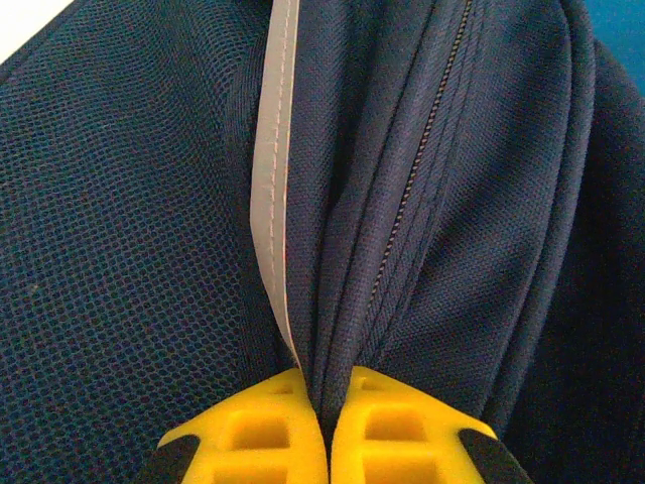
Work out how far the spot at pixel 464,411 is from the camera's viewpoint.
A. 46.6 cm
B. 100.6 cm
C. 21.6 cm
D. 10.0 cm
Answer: D
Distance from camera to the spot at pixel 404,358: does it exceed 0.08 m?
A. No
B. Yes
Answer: B
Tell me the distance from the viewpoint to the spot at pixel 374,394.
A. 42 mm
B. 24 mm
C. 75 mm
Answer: C
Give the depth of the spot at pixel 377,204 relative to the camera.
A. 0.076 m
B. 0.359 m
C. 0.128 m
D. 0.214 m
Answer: A
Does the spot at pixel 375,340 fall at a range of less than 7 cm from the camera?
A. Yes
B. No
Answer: B
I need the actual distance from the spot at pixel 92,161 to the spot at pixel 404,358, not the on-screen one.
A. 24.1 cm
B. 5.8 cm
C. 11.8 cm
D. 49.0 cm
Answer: C
